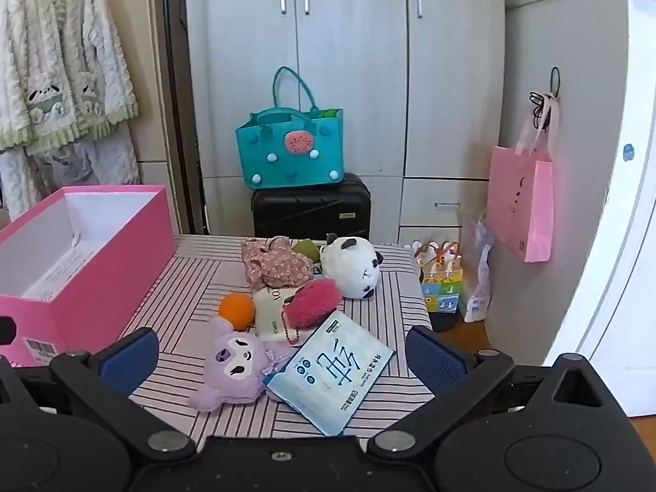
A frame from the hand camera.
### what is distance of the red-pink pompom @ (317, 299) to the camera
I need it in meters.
That's 0.386 m.

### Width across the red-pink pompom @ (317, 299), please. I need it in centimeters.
Somewhere near 4.0 cm.

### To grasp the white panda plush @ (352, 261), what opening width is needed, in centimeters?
Something like 7.5 cm.

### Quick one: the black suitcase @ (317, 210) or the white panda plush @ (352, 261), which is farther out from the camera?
The black suitcase lies farther out.

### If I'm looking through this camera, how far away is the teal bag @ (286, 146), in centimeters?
I'd say 105.0 cm.

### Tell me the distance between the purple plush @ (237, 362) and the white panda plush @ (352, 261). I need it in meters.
It comes to 0.185 m.

